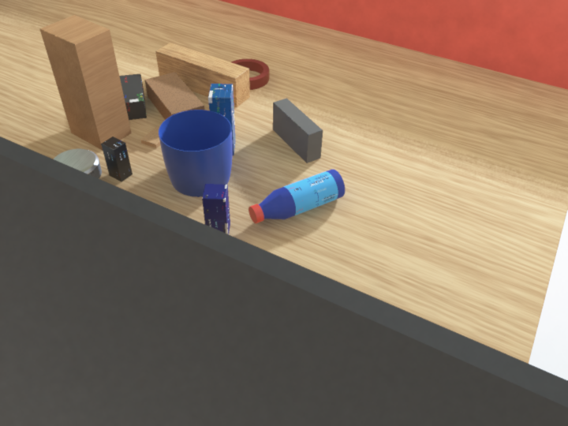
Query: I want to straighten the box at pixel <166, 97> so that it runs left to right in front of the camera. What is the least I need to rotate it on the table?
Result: ~60°
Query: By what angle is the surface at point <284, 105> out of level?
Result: ~1°
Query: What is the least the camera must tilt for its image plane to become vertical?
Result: ~43°
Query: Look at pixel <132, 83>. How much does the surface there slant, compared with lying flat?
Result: ~0°
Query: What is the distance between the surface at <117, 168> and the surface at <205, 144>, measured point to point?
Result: ~165 millimetres
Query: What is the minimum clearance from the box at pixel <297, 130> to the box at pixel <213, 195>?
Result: ~213 millimetres
